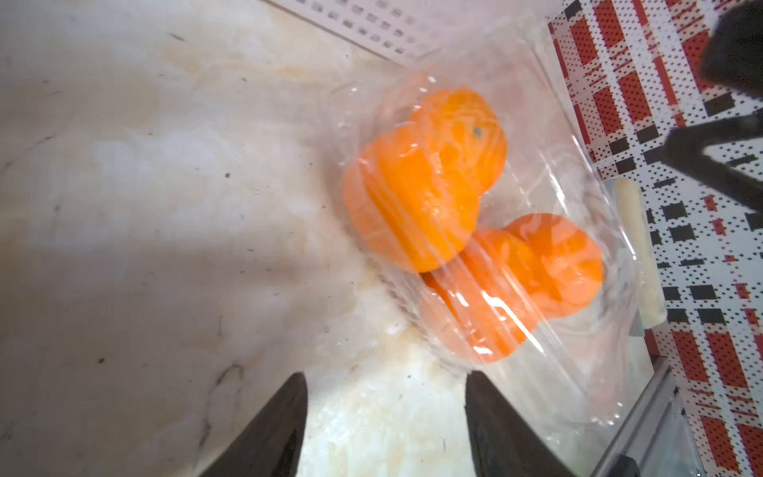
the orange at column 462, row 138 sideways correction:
1.6 inches right
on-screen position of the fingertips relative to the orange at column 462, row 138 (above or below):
below
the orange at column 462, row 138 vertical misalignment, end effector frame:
2.7 inches up
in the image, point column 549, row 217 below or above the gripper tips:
above
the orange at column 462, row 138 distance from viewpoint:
5.5 inches
